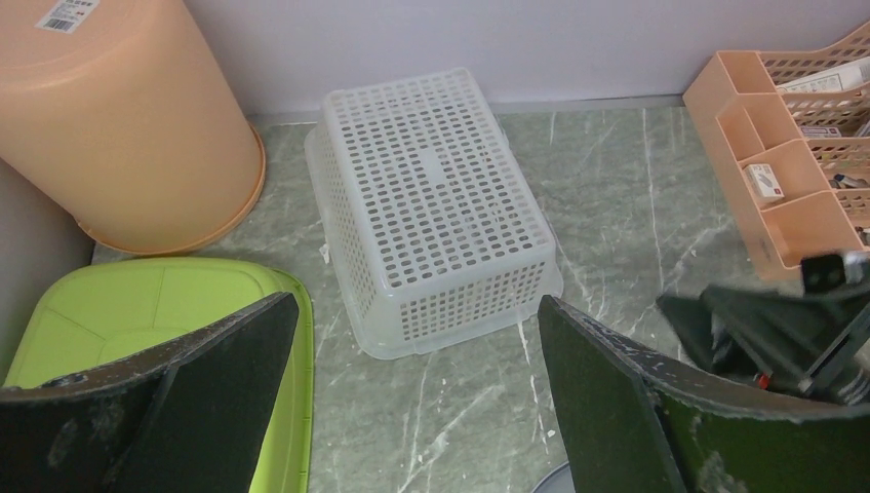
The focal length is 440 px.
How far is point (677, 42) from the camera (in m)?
0.624
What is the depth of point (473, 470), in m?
0.461
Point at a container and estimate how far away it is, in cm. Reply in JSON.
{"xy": [128, 138], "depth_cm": 39.4}
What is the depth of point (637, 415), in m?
0.078
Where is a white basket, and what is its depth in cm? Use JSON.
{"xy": [439, 236], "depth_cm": 46.2}
